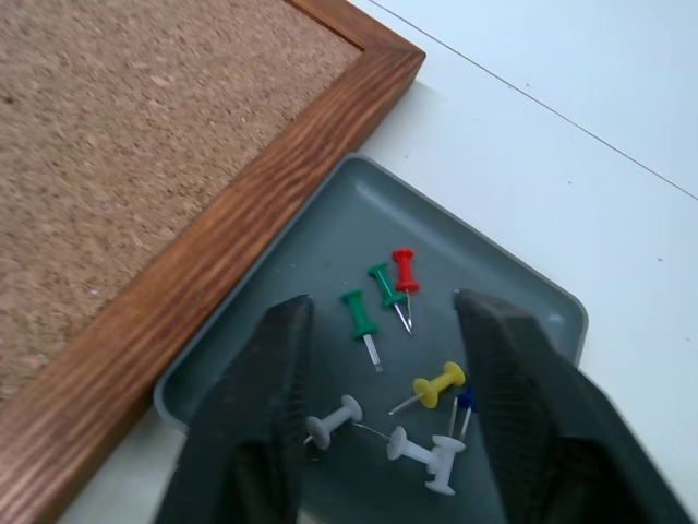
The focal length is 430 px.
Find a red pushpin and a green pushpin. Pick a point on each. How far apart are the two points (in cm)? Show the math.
Red pushpin: pixel (406, 284), depth ≈ 12.8 cm
Green pushpin: pixel (366, 326), depth ≈ 11.8 cm
Offset across the image ≈ 1.6 cm
Depth offset = 12.8 − 11.8 = 1.0 cm
Total distance = √(offset across the image² + depth offset²) = √(1.6² + 1.0²) = 1.9 cm
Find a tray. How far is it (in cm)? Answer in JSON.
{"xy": [362, 215], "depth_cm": 13.4}
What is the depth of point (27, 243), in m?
0.094
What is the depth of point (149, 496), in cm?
8.7
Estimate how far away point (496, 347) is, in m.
0.075
